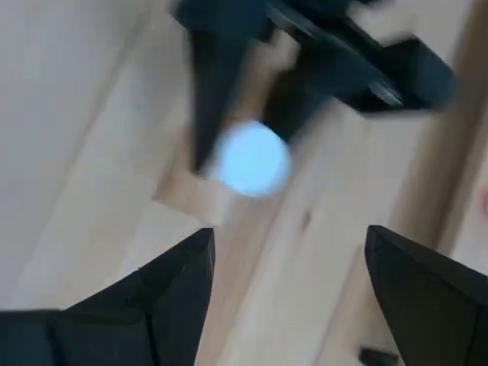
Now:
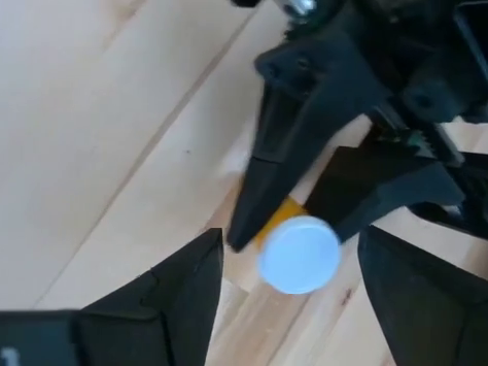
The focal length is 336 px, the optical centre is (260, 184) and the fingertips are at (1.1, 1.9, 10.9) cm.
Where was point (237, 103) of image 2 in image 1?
[170, 60]
